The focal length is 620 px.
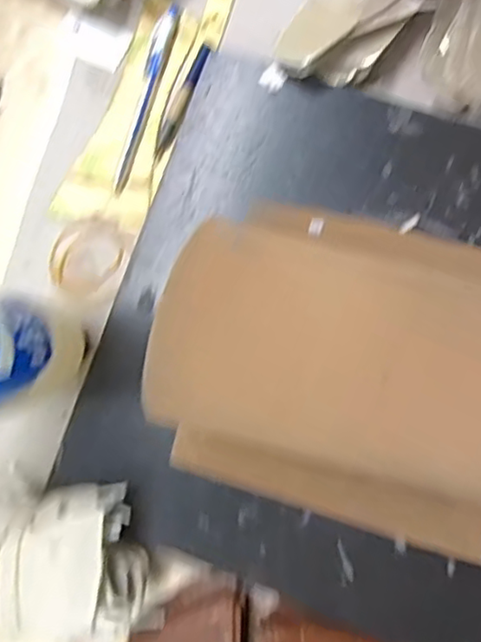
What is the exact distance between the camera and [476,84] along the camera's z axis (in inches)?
13.60

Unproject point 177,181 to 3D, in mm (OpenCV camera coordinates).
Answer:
(-41, -93, 402)

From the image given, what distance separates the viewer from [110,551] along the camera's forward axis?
1.261ft

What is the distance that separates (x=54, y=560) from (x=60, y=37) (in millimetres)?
332

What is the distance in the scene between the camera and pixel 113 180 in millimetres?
424

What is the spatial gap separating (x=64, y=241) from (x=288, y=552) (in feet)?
0.781

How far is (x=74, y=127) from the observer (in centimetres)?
43.0

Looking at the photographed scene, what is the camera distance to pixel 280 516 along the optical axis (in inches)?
15.34

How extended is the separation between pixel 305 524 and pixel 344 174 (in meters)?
0.209

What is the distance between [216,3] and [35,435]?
31.4cm

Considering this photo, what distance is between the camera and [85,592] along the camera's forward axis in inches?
14.66

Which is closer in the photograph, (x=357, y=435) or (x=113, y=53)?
(x=357, y=435)

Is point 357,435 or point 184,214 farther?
point 184,214

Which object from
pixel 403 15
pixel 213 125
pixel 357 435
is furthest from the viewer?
pixel 213 125

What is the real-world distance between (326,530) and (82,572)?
13.3 centimetres

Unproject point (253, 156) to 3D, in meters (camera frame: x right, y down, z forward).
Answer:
(0.009, -0.107, 0.387)

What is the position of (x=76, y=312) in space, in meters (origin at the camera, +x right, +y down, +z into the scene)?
(-0.103, -0.009, 0.416)

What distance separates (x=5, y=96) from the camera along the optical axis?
440 millimetres

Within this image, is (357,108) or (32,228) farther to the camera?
(32,228)

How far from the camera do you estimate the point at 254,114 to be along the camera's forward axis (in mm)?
386

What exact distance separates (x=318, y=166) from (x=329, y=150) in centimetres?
1.3

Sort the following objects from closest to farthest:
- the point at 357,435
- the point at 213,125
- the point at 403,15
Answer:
the point at 357,435, the point at 403,15, the point at 213,125

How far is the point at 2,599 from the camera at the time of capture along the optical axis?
1.230 ft
